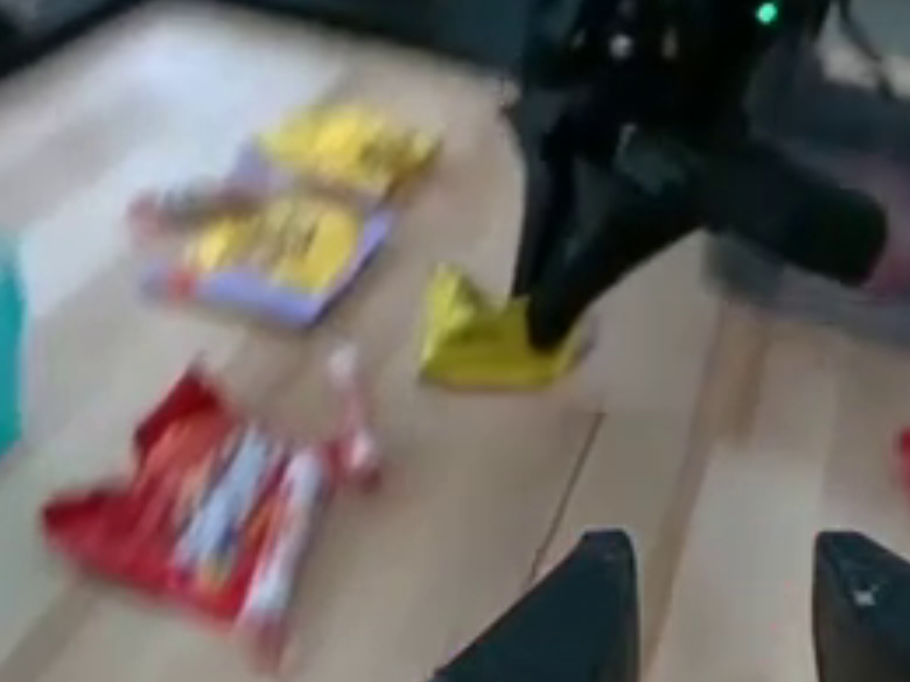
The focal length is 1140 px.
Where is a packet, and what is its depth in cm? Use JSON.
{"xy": [495, 347], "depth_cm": 41.3}
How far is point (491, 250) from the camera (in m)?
0.526
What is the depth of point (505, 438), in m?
0.423
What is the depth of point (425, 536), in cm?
37.8
